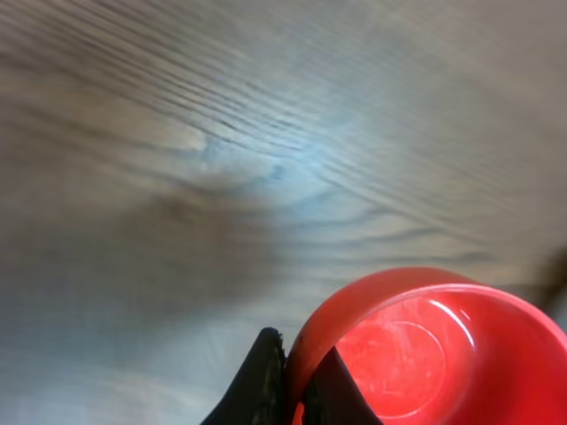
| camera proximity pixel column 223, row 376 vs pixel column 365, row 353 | pixel column 365, row 353 |
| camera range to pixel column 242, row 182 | 18.6 centimetres |
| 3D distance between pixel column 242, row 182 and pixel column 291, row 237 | 3.8 centimetres |
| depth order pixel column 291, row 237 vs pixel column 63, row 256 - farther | pixel column 291, row 237 |
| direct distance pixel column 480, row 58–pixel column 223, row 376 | 22.2 centimetres |
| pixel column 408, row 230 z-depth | 21.3 centimetres |
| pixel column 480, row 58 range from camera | 20.9 centimetres |
